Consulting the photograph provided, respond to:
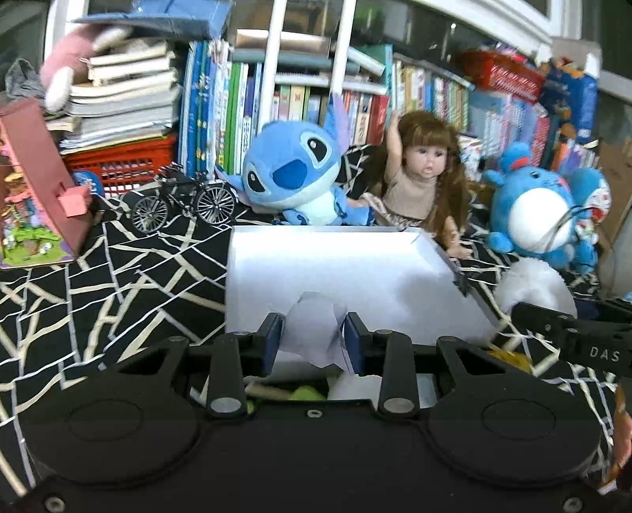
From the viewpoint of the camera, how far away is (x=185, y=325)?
0.278 metres

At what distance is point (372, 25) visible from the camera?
59.7cm

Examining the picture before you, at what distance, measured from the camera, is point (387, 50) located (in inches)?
17.09

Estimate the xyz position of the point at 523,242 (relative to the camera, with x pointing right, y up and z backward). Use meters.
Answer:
(0.401, 0.013, -0.464)

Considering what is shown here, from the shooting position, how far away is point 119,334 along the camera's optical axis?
247 millimetres

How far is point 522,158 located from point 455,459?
0.616 meters

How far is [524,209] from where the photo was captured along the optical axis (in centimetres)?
44.5

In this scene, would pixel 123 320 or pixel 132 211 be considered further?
pixel 132 211

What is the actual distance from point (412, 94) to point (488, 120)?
180 mm

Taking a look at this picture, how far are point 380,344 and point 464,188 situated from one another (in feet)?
1.416

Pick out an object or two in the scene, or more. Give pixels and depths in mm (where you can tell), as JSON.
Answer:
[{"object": "round blue-and-white plush mouse", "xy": [537, 208], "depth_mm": 431}, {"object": "shallow open white box", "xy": [339, 276], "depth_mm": 375}, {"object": "fluffy white plush ball", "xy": [529, 284]}, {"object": "small metal model bicycle", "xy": [183, 201], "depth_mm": 433}]

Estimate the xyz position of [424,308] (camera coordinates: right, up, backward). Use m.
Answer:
(0.135, -0.073, -0.339)

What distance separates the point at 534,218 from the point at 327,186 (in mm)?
392

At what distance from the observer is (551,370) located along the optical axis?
0.263m

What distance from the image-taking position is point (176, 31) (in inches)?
12.35

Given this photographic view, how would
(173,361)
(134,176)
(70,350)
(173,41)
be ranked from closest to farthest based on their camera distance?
1. (173,361)
2. (70,350)
3. (173,41)
4. (134,176)

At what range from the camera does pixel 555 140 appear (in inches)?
21.59

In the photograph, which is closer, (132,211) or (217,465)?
(217,465)
